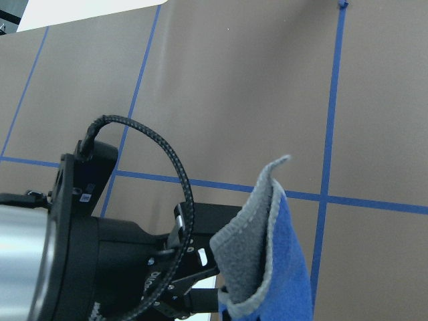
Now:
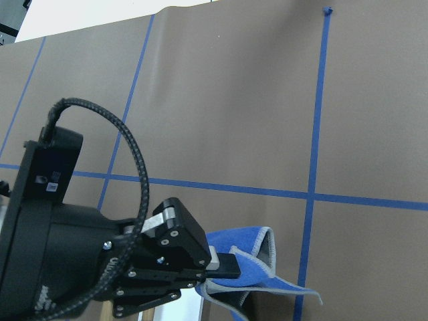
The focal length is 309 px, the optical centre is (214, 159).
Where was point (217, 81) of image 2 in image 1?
[226, 76]
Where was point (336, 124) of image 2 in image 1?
[351, 124]
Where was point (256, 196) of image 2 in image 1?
hidden
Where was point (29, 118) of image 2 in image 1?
[34, 111]
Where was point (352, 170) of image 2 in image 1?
[367, 172]
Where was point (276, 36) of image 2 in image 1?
[288, 30]
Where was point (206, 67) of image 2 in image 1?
[215, 61]
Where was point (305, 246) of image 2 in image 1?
[318, 249]
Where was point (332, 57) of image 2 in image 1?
[347, 53]
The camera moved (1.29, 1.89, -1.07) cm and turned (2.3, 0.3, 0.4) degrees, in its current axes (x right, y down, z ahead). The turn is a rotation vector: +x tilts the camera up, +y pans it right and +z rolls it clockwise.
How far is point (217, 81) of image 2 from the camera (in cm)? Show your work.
In image 1: (226, 76)
Lens distortion: small
With the camera's turn undone = (226, 76) rotated by (-2.3, -0.3, -0.4) degrees = (224, 89)
Disparity in y = 89 - 81 = 8 px, too small to triangulate
Depth by eye: about 58.5 cm
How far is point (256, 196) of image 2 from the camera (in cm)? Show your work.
In image 1: hidden, so can't triangulate
Depth by eye: about 47.9 cm
